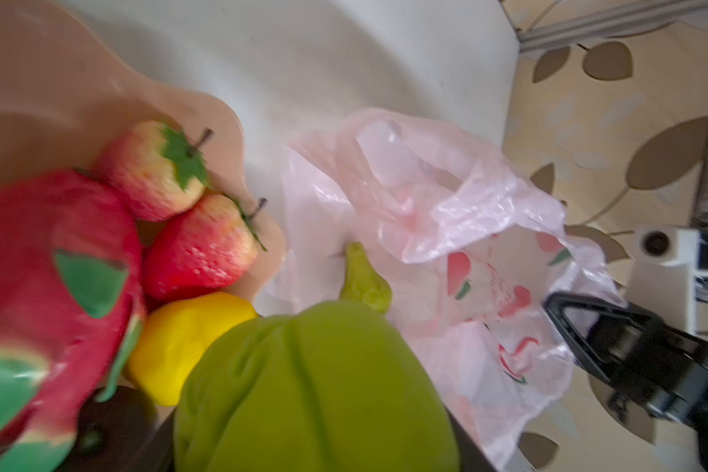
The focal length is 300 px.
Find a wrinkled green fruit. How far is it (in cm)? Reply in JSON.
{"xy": [310, 414], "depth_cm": 6.1}
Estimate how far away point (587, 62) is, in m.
0.65
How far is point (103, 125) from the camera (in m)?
0.17
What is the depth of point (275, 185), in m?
0.30
